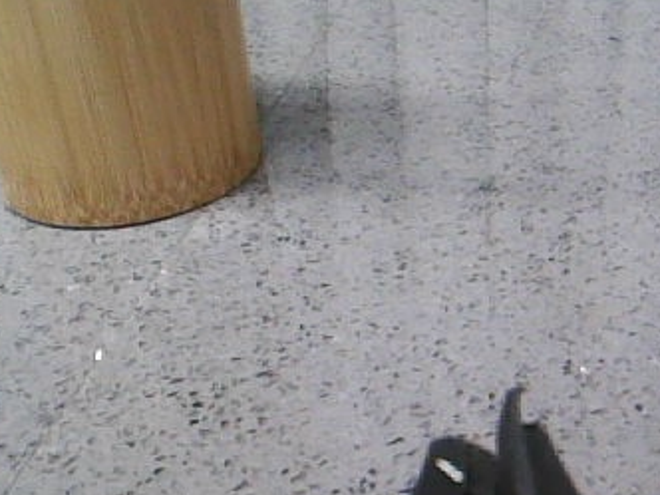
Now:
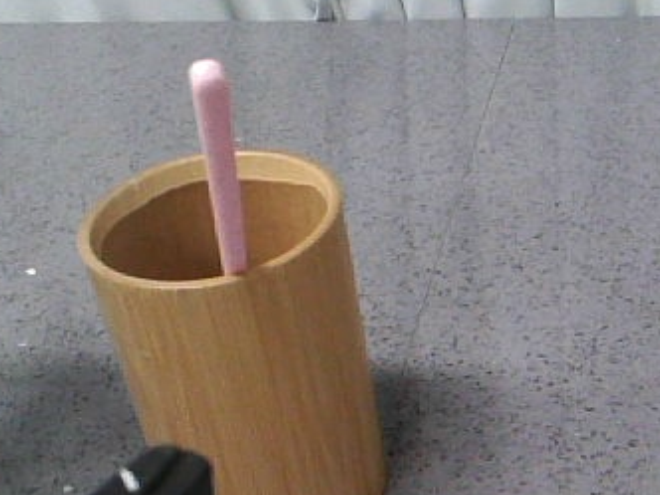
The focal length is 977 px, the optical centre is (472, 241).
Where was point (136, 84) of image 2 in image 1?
out of view
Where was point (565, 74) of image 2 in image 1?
out of view
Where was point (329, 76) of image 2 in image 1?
out of view
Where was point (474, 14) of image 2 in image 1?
out of view
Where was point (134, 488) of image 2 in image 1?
on the gripper
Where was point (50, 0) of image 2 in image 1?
out of view
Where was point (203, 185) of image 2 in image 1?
out of view
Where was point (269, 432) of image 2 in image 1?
out of view
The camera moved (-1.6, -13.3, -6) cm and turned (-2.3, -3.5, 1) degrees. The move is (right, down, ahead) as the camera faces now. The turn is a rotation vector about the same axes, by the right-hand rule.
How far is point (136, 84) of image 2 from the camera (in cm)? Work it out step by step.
Match in image 1: out of view, so can't triangulate
Depth by eye ≈ 71.6 cm
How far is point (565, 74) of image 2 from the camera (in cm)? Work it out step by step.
Match in image 1: out of view, so can't triangulate
Depth by eye ≈ 67.7 cm
